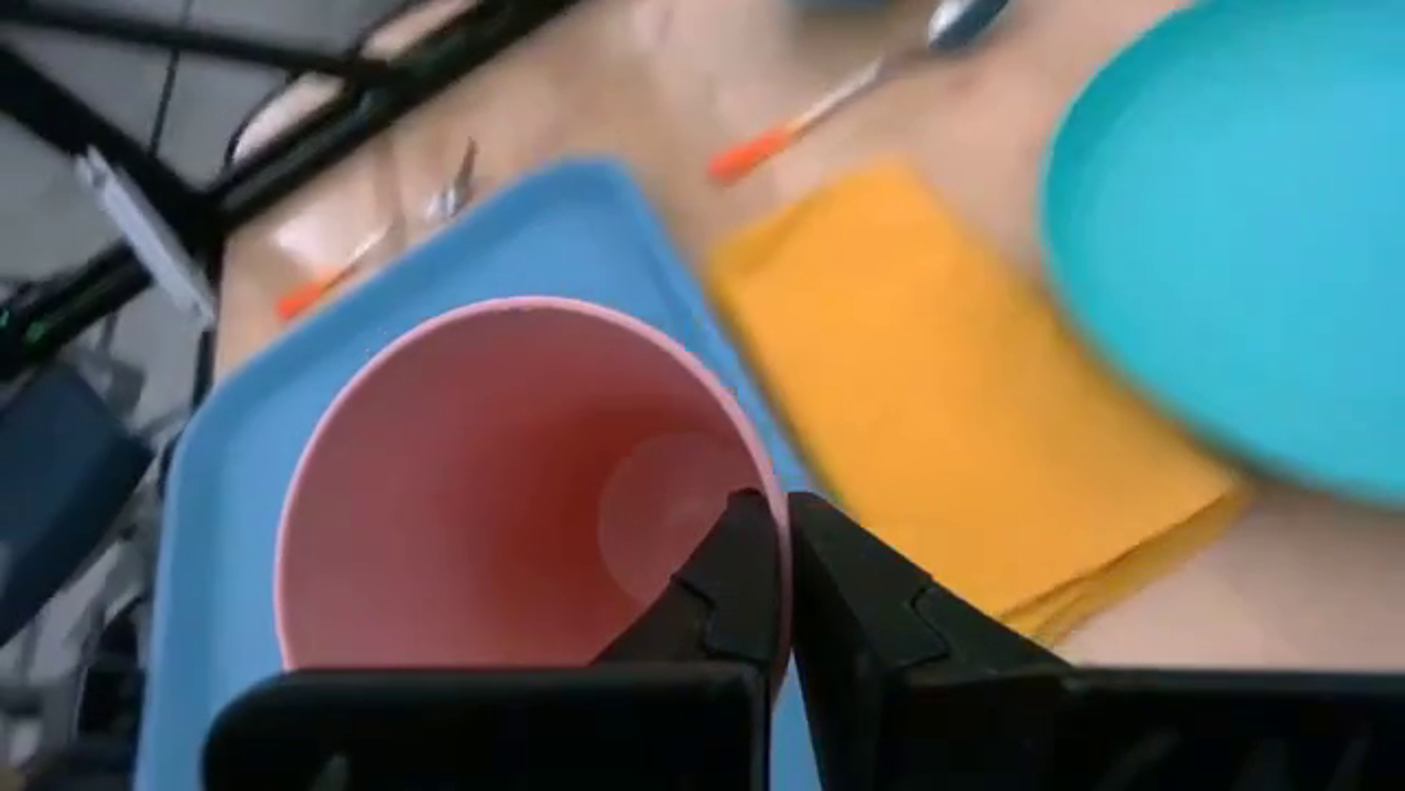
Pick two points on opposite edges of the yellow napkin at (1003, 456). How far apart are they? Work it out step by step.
True size ≈ 23.5 cm
Opposite edges: (757, 227), (1141, 585)
Apparent size = √((1141 - 757)² + (585 - 227)²) = 525 px
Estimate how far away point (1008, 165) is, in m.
0.344
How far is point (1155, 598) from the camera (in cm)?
23.7
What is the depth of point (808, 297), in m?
0.337
